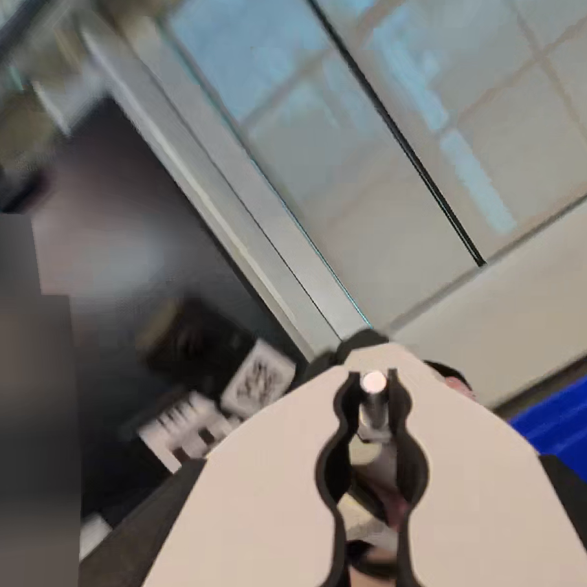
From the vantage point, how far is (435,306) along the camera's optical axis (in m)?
2.859

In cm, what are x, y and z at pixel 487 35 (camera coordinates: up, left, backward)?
(121.8, -97.8, -272.9)

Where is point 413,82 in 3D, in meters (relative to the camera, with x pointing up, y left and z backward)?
(1.031, -0.648, -2.856)

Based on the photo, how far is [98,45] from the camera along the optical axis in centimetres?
288.4

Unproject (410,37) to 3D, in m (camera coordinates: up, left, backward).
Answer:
(1.228, -0.622, -2.842)

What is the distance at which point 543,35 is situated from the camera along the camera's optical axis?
2645mm

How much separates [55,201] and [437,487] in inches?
70.37

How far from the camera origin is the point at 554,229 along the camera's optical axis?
8.624ft

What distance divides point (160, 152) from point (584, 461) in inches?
106.76

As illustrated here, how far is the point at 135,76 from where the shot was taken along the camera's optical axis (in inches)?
119.28

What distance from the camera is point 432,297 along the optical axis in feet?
9.565

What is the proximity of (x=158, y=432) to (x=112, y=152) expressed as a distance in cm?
94.5

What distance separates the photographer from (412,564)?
66mm

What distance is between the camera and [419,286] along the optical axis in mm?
2928

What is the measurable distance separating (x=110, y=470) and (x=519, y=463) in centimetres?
187.2

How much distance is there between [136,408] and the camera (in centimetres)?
170.9
